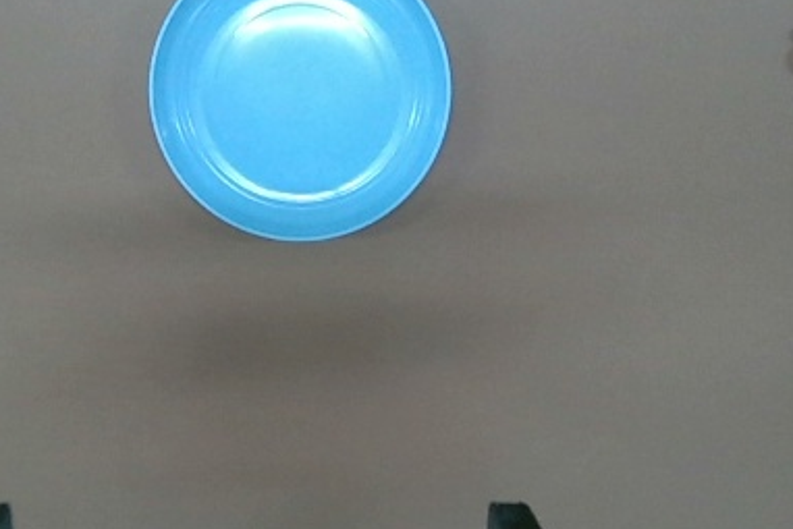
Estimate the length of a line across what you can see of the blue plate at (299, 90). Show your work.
Real size: about 19.9 cm
Opposite edges: (148, 90), (453, 90)
Size in the image = 453 - 148 = 305 px
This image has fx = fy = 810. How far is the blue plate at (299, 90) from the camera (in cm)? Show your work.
Distance = focal length * real size / size in the image = 810 * 19.9 / 305 = 52.8 cm
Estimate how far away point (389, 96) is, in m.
0.537
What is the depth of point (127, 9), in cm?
53.7
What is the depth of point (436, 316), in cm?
57.9
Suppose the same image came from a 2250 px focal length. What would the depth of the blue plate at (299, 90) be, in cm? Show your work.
Distance = focal length * real size / size in the image = 2250 * 19.9 / 305 = 146.8 cm
